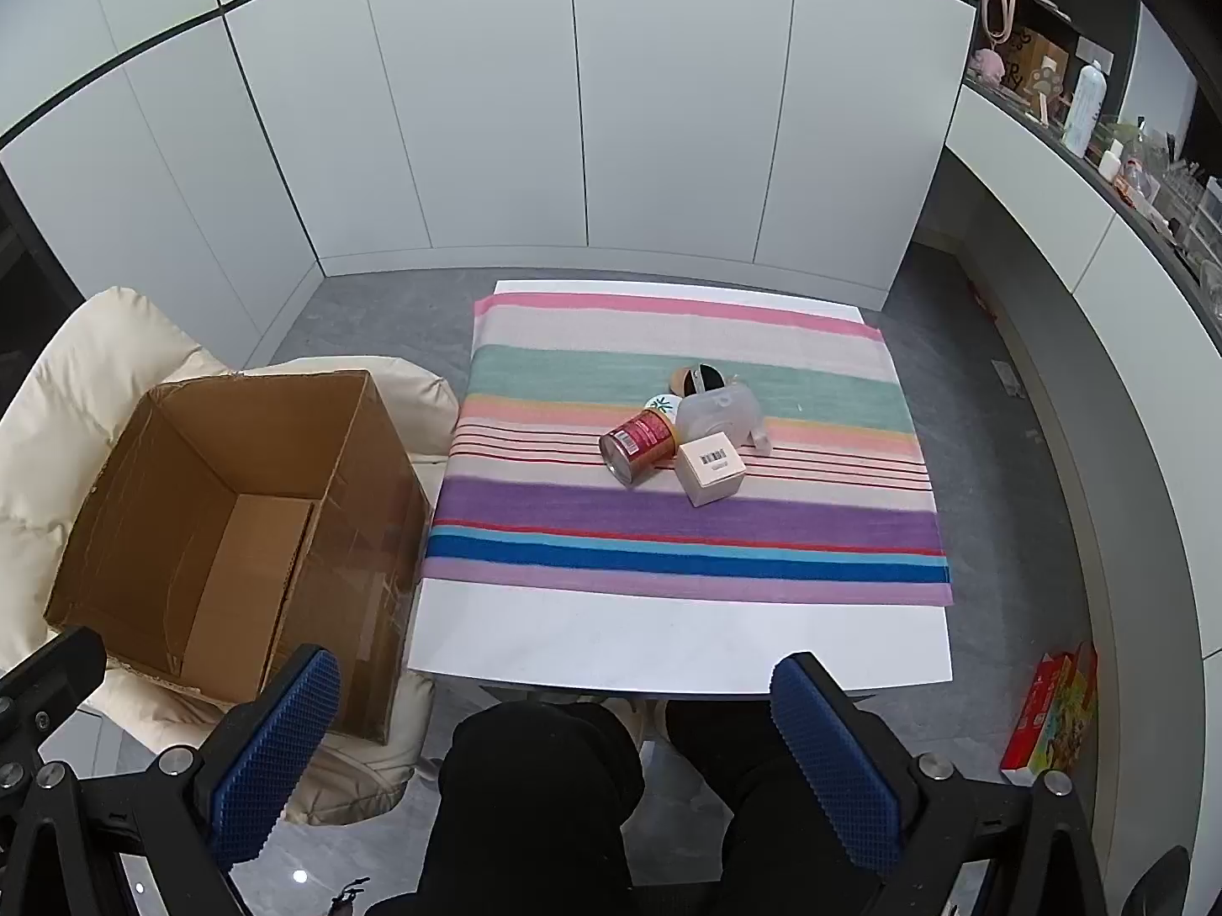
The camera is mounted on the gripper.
Where should a robot be, left or right of the cardboard box @ (252, 517), to push it away from the side edge of the picture it's nearest?
Left
Suppose the arm on whichever side of the frame is closer handles the striped cloth @ (832, 517). Is that the left-side arm?
No
